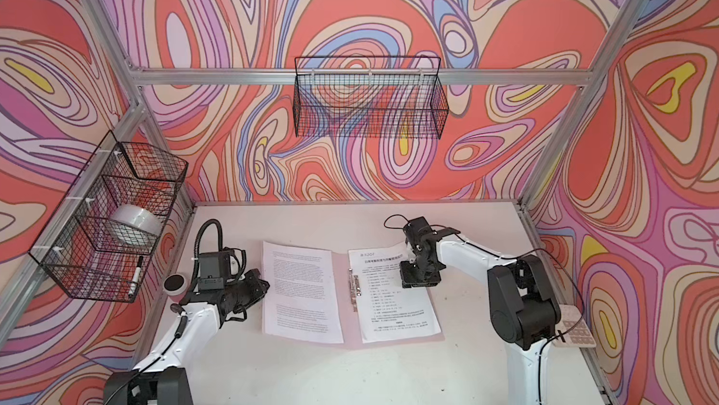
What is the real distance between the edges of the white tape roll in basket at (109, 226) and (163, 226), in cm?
9.9
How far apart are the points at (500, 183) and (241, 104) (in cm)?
90.1
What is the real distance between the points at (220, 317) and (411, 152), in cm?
79.1
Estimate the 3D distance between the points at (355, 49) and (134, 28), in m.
0.535
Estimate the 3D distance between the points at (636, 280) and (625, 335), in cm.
14.0
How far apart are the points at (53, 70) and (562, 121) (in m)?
1.266
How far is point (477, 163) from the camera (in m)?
1.182
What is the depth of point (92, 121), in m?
0.804
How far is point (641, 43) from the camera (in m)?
0.802
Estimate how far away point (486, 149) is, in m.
1.137
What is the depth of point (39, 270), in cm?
61.1
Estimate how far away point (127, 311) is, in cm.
91.0
